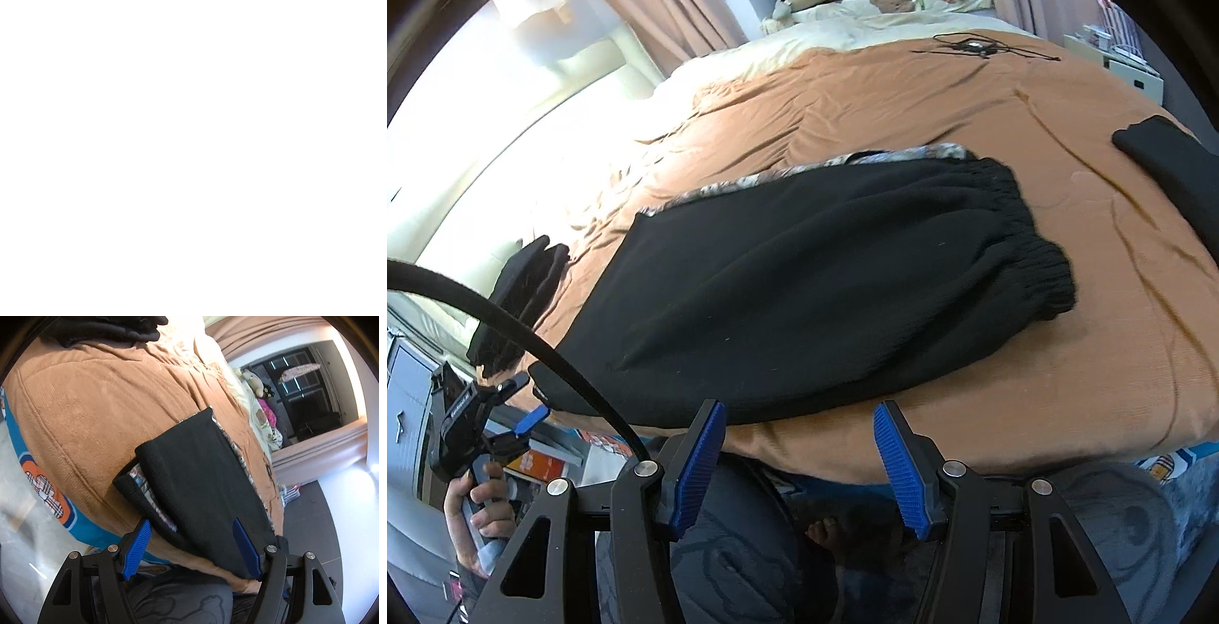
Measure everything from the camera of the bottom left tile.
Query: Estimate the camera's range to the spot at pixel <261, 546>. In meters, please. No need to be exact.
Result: 0.07m
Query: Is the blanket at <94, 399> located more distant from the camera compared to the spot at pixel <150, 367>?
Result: No
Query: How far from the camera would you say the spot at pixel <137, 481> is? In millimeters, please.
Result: 106mm
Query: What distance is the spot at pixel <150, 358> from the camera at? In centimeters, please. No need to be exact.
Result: 23cm
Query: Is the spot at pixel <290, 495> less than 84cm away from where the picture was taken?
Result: No
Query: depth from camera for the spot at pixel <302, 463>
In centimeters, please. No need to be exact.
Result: 145cm
